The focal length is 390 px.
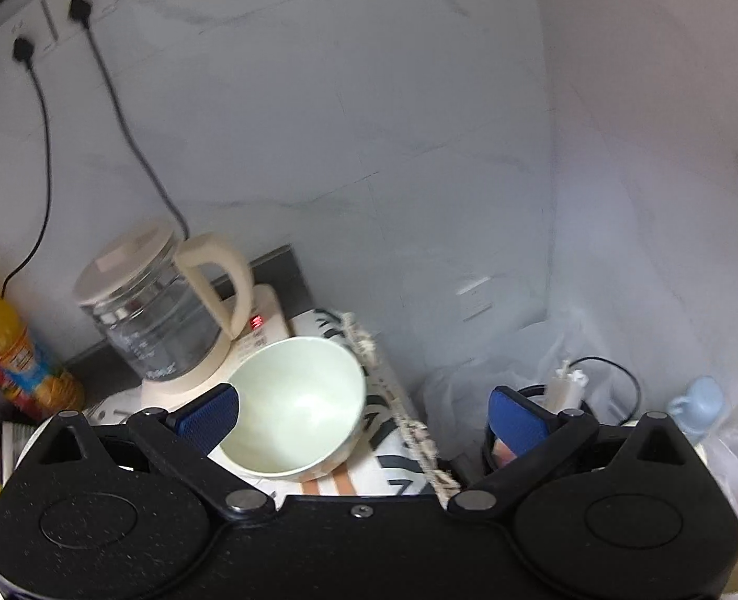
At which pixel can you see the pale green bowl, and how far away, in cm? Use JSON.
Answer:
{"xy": [297, 406], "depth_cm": 39.7}

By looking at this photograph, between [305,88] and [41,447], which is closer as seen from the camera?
[41,447]

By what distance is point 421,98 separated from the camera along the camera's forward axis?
1.743ft

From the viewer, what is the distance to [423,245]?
69.0 centimetres

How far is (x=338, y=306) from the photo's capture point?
2.256 feet

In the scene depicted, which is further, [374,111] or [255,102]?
[374,111]

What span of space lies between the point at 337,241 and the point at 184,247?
0.28 meters

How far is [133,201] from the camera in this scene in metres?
0.44

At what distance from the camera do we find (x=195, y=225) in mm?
501

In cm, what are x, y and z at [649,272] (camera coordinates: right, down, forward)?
(51.9, -4.9, 58.5)

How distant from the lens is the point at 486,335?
922 millimetres

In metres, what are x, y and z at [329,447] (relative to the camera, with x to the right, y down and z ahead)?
(-0.038, 0.144, 0.362)

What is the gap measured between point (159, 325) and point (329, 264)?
0.31 metres

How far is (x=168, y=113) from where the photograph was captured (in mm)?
402

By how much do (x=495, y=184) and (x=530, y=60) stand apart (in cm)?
24.9

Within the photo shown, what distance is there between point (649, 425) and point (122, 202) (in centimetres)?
56.2

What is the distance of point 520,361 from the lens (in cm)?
84.4

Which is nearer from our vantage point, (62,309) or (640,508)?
(640,508)
